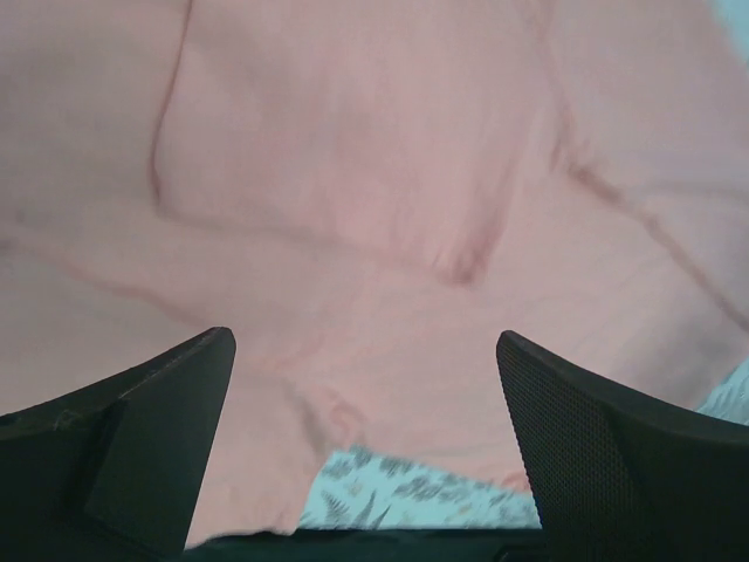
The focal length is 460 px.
is the pink cloth seen at 597,242 left of the jaws
Reply YES or NO. NO
Is the pink cloth seen at 597,242 beyond where the jaws end up after a 10 cm advance along their pointing direction? Reply YES or NO. YES
